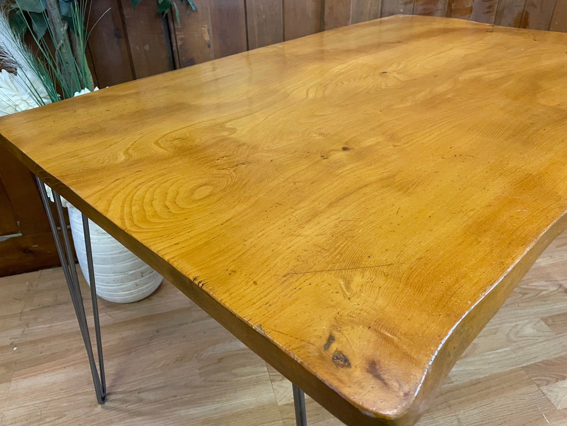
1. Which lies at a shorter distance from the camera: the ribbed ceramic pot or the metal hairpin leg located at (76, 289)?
the metal hairpin leg
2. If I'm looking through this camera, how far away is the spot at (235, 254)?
1.082 meters
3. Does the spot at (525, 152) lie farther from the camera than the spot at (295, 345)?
yes
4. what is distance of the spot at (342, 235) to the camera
1.105 meters
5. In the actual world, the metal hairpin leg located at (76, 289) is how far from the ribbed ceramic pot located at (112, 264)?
0.423 meters
